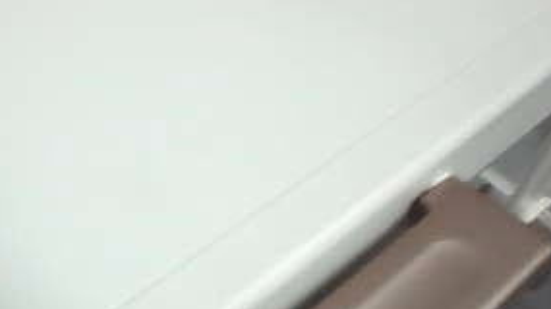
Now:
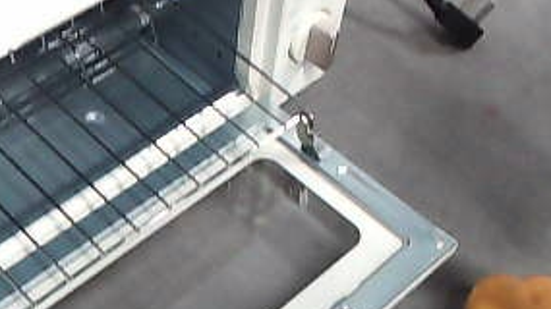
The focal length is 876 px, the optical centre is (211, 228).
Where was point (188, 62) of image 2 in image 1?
hidden
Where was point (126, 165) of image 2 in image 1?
out of view
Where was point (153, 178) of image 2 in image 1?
out of view
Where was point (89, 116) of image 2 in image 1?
out of view
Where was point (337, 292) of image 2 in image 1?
out of view
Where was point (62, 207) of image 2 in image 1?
out of view
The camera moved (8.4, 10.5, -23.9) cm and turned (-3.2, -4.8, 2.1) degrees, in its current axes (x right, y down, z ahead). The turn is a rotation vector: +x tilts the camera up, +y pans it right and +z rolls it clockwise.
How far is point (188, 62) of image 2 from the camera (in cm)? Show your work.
In image 1: hidden, so can't triangulate
Depth ~ 61.1 cm
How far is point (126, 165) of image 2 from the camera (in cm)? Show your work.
In image 1: out of view, so can't triangulate
Depth ~ 52.1 cm
